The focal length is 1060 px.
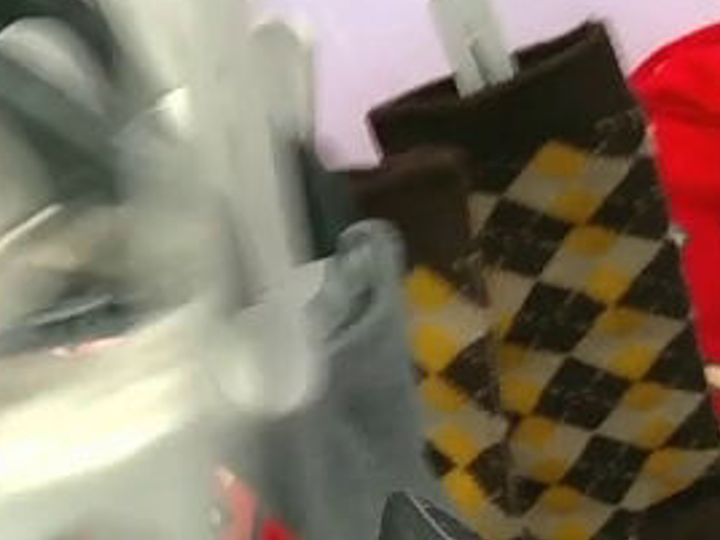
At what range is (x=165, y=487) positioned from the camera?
10.0 centimetres

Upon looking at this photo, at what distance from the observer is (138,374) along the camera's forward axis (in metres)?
0.10

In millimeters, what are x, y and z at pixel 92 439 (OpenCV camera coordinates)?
(-26, 17, 100)

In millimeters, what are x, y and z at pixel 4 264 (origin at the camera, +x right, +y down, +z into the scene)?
(-38, -1, 110)

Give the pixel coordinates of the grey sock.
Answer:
[353,530]

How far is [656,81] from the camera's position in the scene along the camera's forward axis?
66.1 cm

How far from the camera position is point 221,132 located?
0.353 ft

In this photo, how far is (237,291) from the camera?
4.23 inches

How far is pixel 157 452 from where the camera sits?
0.327 ft

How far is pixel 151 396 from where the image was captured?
102mm

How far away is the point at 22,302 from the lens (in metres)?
0.11
